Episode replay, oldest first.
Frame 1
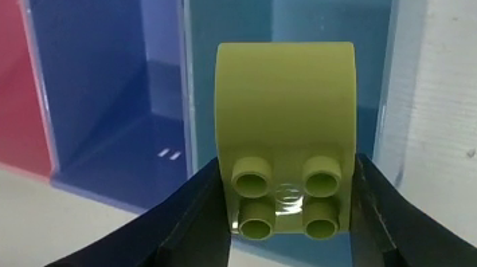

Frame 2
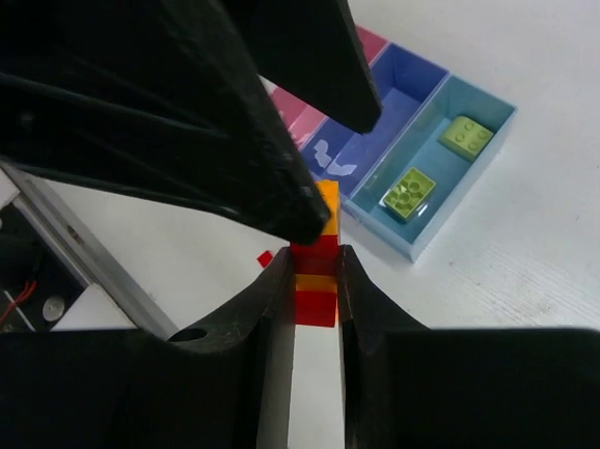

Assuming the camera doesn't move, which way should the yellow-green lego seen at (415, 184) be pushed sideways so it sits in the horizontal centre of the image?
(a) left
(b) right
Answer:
a
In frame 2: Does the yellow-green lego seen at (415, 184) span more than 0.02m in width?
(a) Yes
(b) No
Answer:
a
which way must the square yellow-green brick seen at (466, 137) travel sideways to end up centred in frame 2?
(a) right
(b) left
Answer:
b
